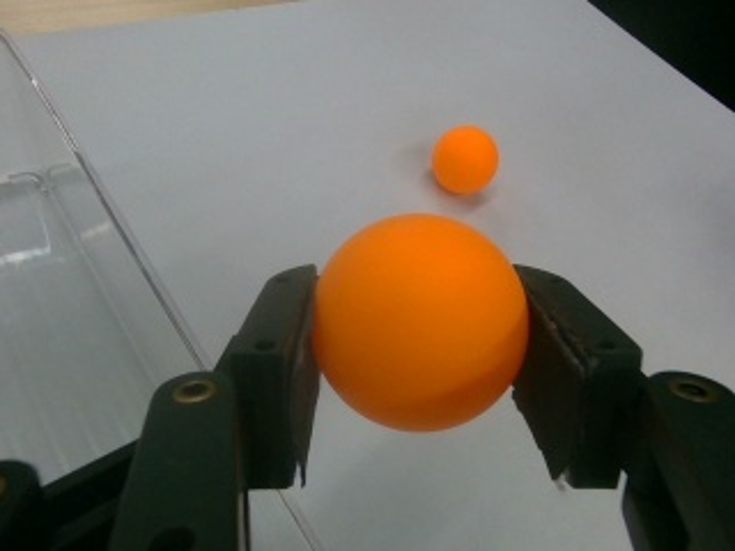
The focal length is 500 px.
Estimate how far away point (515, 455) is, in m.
0.227
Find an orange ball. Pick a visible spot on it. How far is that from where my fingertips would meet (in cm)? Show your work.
Where the fingertips would meet: pixel (408, 308), depth ≈ 11.4 cm
Orange ball: pixel (421, 301), depth ≈ 6.8 cm
Ahead = object depth - fingertip depth = 6.8 - 11.4 = -4.6 cm
Right of the fingertips ≈ -0.2 cm
Down from the fingertips ≈ -0.4 cm
Distance = √(ahead² + right² + down²) = √((-4.6)² + (-0.2)² + (-0.4)²) = 4.6 cm
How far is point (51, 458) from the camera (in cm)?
17.6
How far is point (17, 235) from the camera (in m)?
0.220
